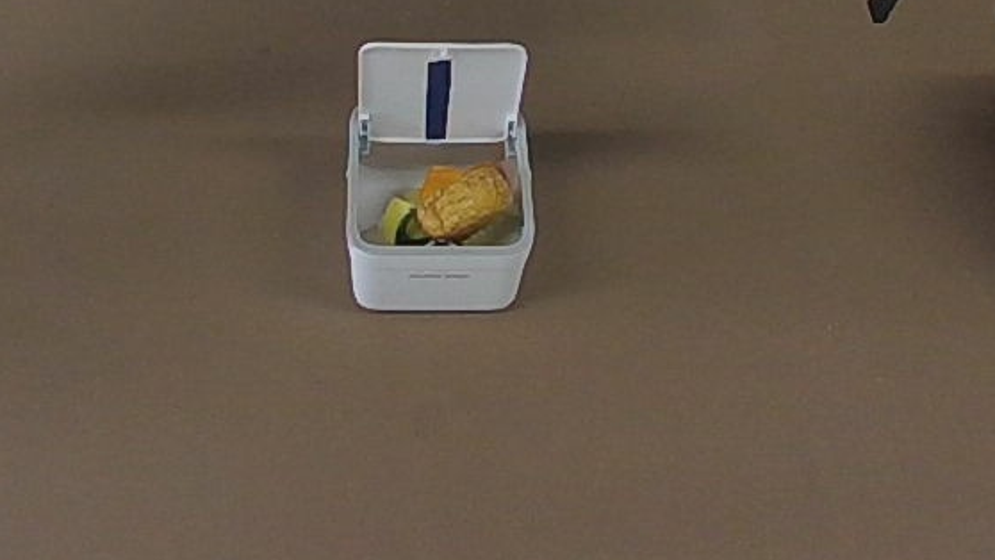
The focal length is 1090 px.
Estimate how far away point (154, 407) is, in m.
0.899
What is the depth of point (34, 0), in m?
1.153
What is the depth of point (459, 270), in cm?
89.0
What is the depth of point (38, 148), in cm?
104.4
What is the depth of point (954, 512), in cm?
86.1
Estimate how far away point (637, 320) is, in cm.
95.3
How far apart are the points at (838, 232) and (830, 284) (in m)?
0.056
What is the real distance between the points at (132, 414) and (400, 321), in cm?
23.4
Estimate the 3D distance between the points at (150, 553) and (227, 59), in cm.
48.2
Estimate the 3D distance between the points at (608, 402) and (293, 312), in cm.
27.7
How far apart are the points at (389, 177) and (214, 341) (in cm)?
21.9
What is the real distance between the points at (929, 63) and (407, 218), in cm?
59.9
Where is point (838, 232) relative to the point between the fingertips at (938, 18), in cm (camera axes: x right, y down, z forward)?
2.8, 17.3, 24.8
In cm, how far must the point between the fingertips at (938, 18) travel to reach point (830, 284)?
30.7
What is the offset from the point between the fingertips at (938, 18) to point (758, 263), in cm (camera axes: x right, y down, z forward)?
-5.1, 19.9, 23.3
